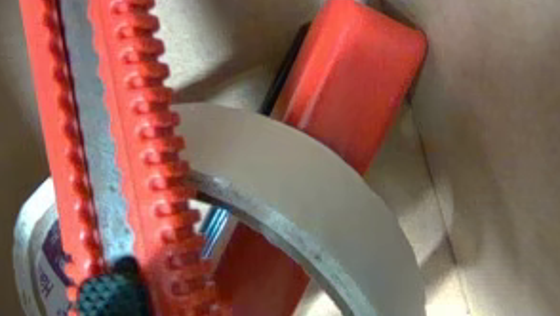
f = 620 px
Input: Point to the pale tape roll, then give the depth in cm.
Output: (338, 225), 10.1 cm
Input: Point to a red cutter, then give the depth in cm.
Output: (122, 141), 8.6 cm
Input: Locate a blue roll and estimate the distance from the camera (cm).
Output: can't see any blue roll
